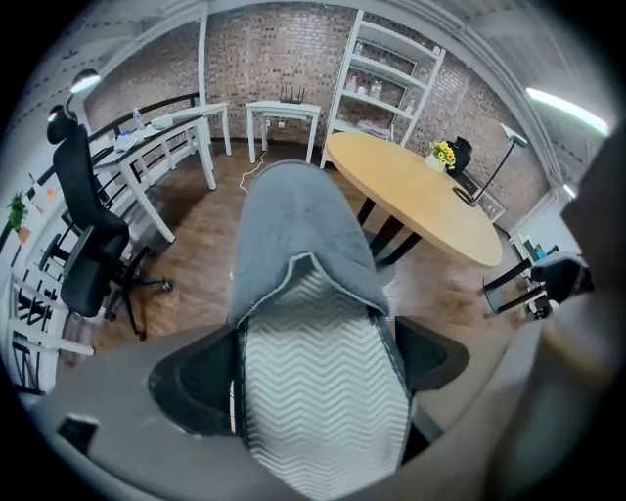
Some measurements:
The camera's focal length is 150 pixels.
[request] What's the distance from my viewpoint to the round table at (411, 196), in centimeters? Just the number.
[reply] 47
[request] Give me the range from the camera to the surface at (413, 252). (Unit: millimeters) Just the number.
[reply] 1560
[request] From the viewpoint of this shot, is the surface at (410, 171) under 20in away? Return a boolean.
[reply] false
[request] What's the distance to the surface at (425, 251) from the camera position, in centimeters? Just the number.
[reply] 162
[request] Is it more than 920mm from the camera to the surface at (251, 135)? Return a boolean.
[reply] true
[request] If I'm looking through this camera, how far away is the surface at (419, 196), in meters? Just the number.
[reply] 0.49
